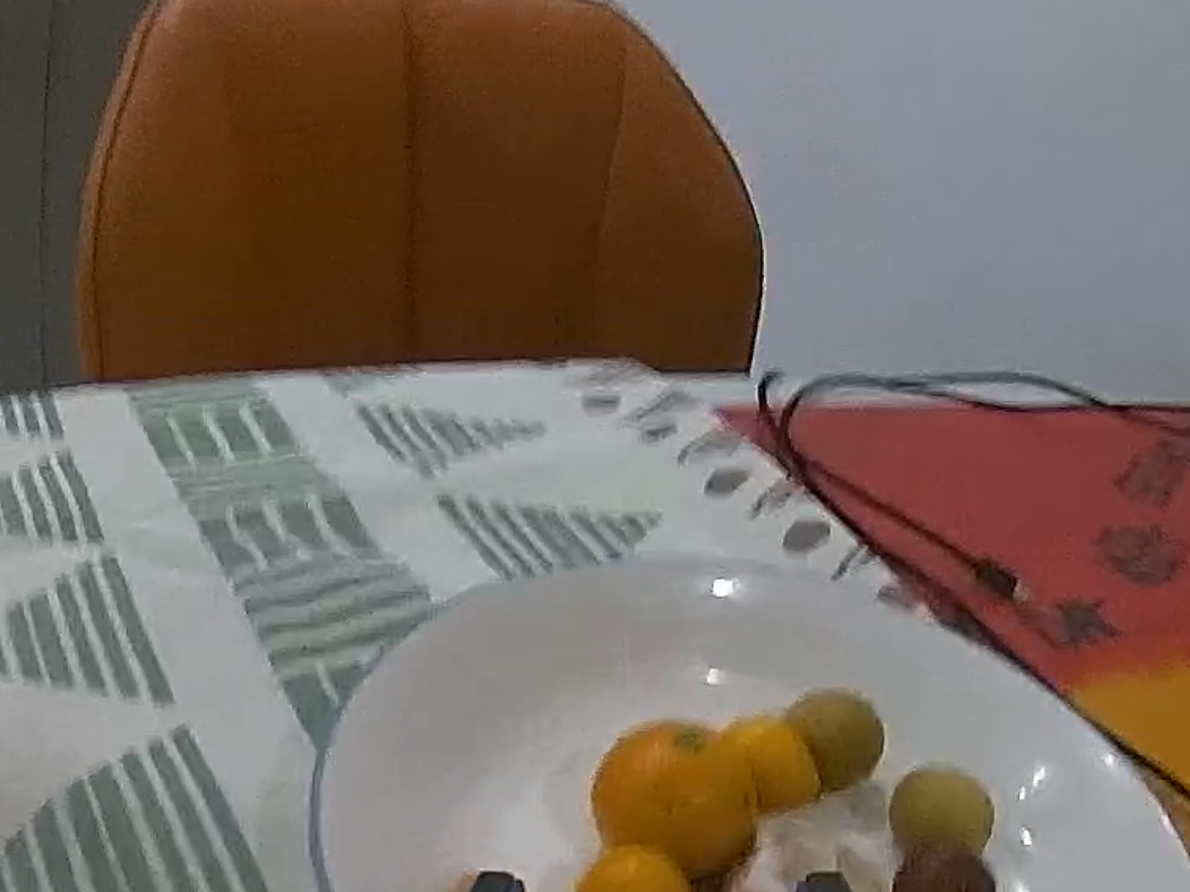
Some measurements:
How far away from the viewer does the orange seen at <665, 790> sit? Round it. 26 cm
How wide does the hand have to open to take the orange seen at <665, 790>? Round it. 4 cm
